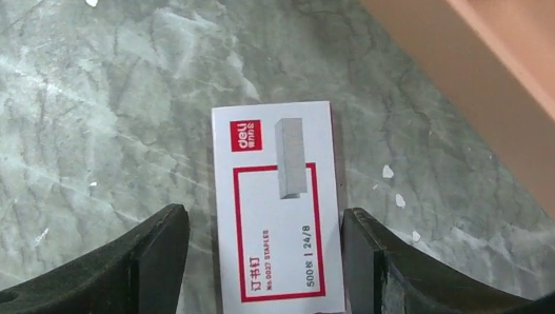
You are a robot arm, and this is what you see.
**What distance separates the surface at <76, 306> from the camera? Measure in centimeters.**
7.2 centimeters

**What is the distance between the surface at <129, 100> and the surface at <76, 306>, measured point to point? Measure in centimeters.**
9.8 centimeters

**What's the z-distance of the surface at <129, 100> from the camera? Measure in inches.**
6.2 inches

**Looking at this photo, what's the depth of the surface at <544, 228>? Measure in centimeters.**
16.0 centimeters

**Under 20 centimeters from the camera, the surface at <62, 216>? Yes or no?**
Yes

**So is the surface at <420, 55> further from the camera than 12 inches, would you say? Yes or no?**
No

